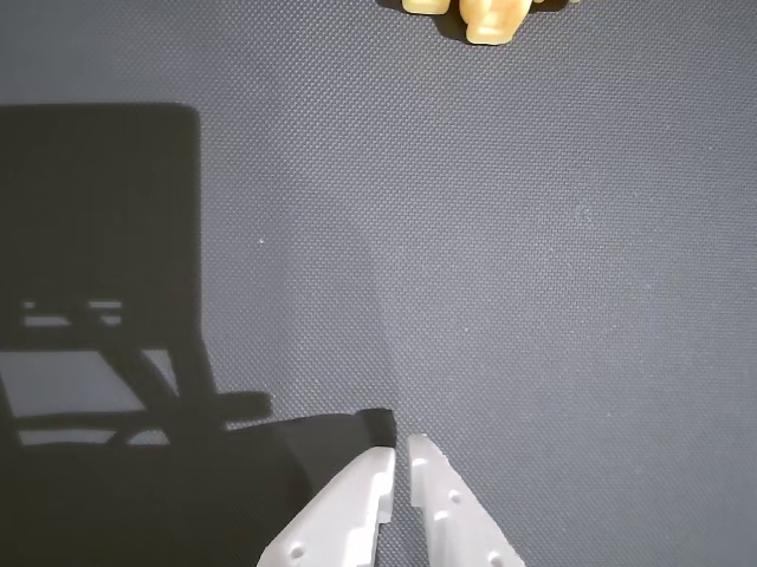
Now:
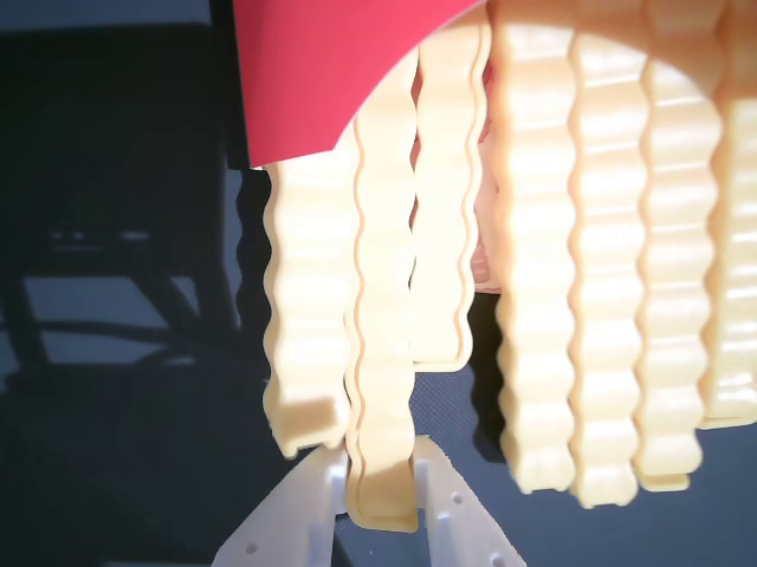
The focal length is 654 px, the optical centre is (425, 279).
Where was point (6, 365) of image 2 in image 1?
out of view
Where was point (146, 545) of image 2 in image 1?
out of view
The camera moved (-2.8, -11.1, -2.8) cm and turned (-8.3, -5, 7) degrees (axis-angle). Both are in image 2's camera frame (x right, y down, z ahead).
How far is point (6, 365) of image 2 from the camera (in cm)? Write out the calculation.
Match in image 1: out of view, so can't triangulate
Depth ≈ 13.8 cm
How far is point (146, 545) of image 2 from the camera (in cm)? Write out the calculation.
Match in image 1: out of view, so can't triangulate
Depth ≈ 14.8 cm
